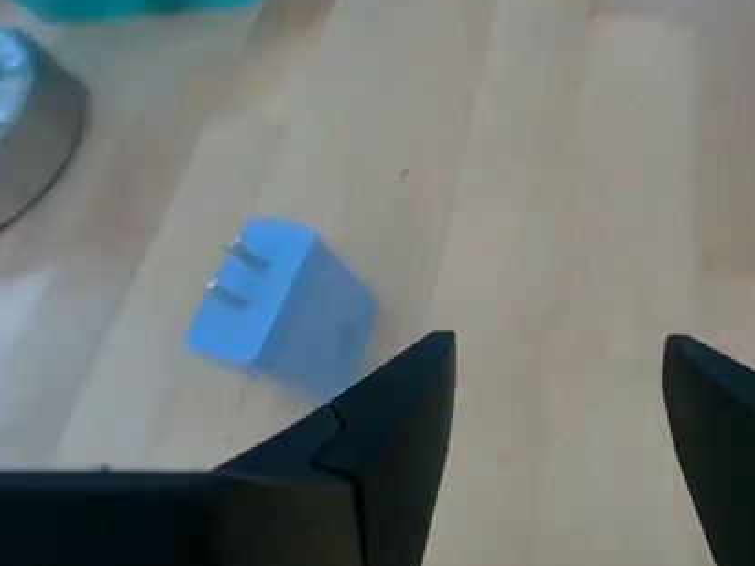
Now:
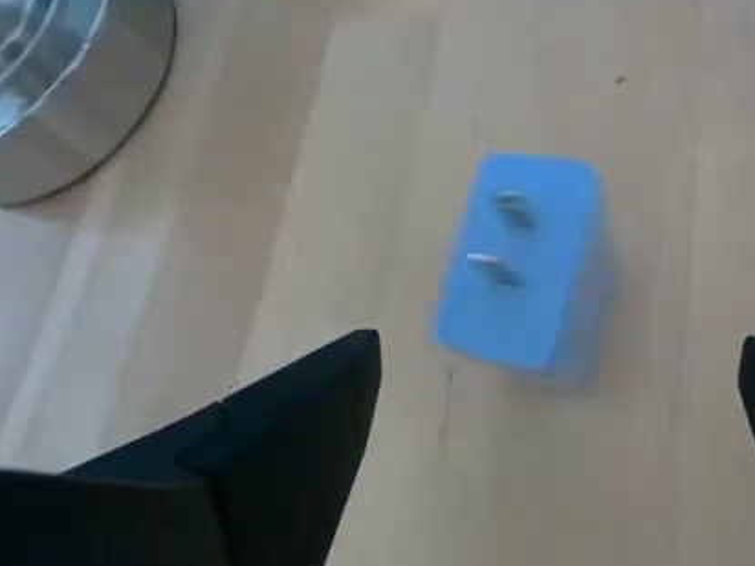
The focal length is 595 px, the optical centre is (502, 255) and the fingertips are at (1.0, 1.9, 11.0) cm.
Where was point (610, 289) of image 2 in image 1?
[355, 320]
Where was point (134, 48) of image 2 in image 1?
[44, 134]
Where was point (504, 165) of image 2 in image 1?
[257, 225]
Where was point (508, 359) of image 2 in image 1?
[232, 357]
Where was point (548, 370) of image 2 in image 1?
[264, 366]
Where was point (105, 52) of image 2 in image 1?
[16, 137]
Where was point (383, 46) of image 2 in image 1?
[241, 143]
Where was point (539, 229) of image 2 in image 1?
[269, 268]
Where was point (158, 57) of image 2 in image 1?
[65, 141]
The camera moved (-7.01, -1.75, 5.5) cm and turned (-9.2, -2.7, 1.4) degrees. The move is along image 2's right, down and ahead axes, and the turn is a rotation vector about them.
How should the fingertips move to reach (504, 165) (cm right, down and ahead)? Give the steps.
In image 1: (257, 225)
Lens distortion: small
Without the rotation = (257, 225) rotated by (9.2, 2.7, -1.4) degrees = (283, 135)
Disparity in x = 283 − 504 = -221 px
Pixels from centre = 283 − 502 = -219 px
Depth = (focal length × move right − pixels from centre × move ahead) / disparity = (595 × (-7.01) − (-219) × 5.5) / (-221) = (-4170.95 − (-1204.5)) / (-221) = -2966.45 / (-221) = 13.4 cm
Right of the camera = (x − centre x) × depth / focal length = (504 − 502) × 13.4 / 595 = 0.0 cm
Down from the camera = (y − centre y) × depth / focal length = (165 − 255) × 13.4 / 595 = -2.0 cm
From the fingertips = (right, down, depth) − fingertips = (0.0, -2.0, 13.4) − (1.0, 1.9, 11.0) = (-1.0, -3.9, 2.4) cm
Would the fingertips close on that exact spot? no
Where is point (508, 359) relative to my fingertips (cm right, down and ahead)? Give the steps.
In image 1: (232, 357)
Lens distortion: small
Without the rotation = (232, 357) rotated by (9.2, 2.7, -1.4) degrees = (270, 265)
Disparity in x = 270 − 508 = -238 px
Pixels from centre = 270 − 502 = -232 px
Depth = (focal length × move right − pixels from centre × move ahead) / disparity = (595 × (-7.01) − (-232) × 5.5) / (-238) = (-4170.95 − (-1276)) / (-238) = -2894.95 / (-238) = 12.2 cm
Right of the camera = (x − centre x) × depth / focal length = (508 − 502) × 12.2 / 595 = 0.1 cm
Down from the camera = (y − centre y) × depth / focal length = (359 − 255) × 12.2 / 595 = 2.1 cm
From the fingertips = (right, down, depth) − fingertips = (0.1, 2.1, 12.2) − (1.0, 1.9, 11.0) = (-0.9, 0.2, 1.2) cm
Would the fingertips close on that exact spot? maybe
